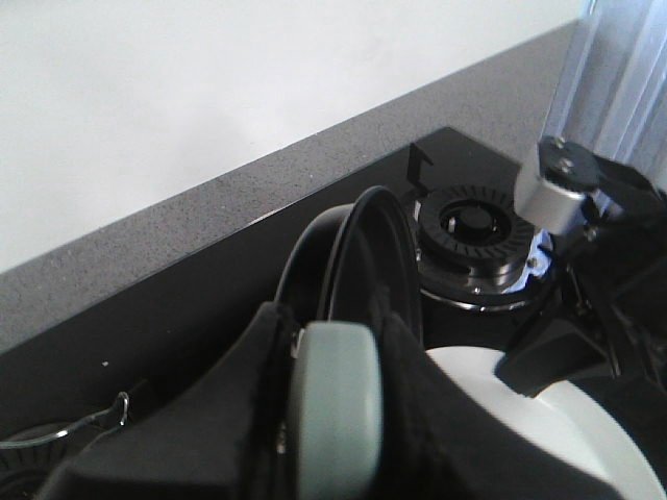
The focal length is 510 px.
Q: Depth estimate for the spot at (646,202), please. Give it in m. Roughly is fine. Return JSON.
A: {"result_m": 0.24}
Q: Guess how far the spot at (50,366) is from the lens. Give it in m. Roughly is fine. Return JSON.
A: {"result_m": 0.43}
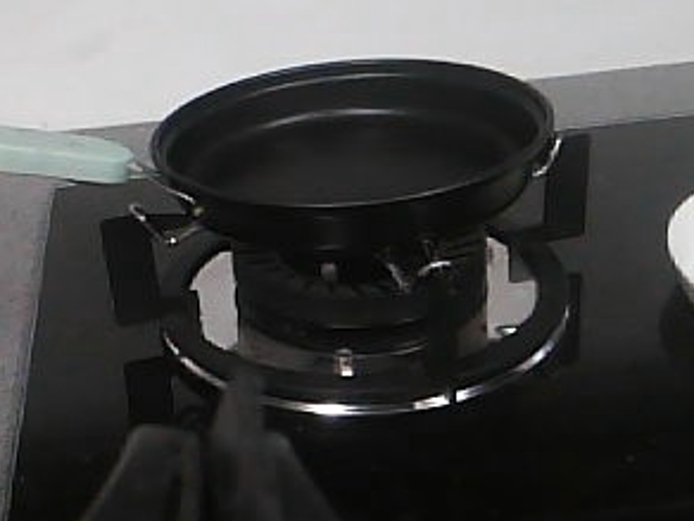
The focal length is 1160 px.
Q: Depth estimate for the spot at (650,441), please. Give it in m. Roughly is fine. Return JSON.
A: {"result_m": 0.43}
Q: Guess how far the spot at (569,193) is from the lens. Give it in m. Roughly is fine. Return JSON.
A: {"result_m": 0.54}
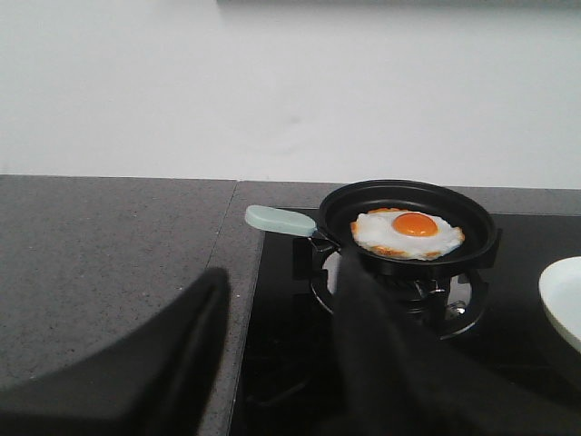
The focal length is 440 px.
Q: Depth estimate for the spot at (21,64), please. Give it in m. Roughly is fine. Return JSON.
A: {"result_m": 0.66}
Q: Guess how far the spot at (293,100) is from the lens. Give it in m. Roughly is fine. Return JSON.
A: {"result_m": 0.67}
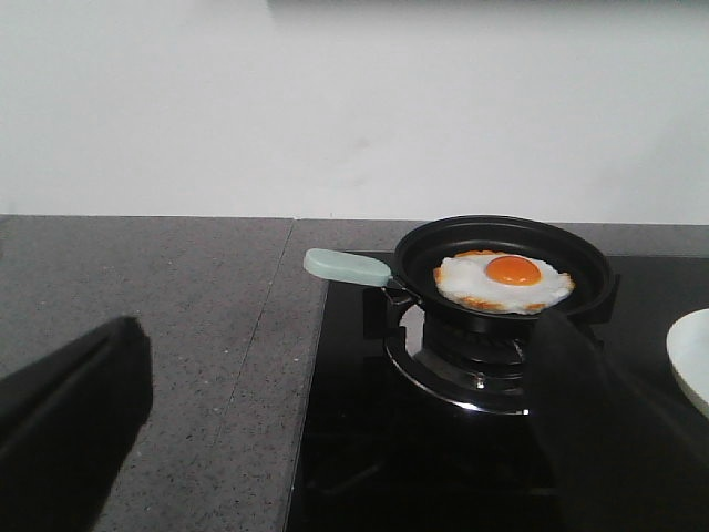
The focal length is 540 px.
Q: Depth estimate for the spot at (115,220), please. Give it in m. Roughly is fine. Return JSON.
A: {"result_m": 0.73}
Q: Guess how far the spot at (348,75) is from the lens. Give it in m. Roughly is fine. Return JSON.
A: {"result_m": 0.64}
